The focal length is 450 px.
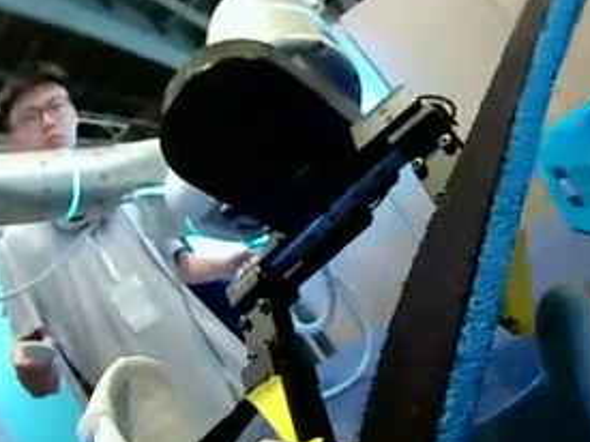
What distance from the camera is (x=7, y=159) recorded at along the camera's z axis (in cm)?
50.7

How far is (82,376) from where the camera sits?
0.858m

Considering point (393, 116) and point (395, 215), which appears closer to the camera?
point (393, 116)

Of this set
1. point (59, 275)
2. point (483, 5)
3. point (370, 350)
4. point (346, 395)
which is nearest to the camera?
point (346, 395)

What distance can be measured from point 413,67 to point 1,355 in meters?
2.573

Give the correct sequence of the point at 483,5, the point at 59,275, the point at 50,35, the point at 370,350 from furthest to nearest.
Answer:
the point at 50,35 → the point at 483,5 → the point at 59,275 → the point at 370,350

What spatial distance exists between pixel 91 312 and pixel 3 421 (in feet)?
5.491

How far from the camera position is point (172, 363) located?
0.912m

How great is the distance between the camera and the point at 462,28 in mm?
1804

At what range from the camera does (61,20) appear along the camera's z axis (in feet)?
12.835

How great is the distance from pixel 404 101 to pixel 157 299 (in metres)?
0.890

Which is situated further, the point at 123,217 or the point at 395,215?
the point at 395,215

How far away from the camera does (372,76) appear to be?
6.312ft

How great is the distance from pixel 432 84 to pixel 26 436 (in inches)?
104.90

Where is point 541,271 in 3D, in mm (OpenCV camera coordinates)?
(297, 56, 487)

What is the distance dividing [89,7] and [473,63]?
4.233m

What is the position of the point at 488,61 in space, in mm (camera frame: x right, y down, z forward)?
(815, -730, 1779)

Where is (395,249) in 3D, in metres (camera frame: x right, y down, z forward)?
(0.445, 0.126, 1.963)

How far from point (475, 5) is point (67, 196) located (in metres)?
1.876

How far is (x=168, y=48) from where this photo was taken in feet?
17.892

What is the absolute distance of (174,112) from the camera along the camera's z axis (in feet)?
0.554

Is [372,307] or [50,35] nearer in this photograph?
[372,307]

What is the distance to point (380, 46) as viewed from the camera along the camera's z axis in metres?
1.945
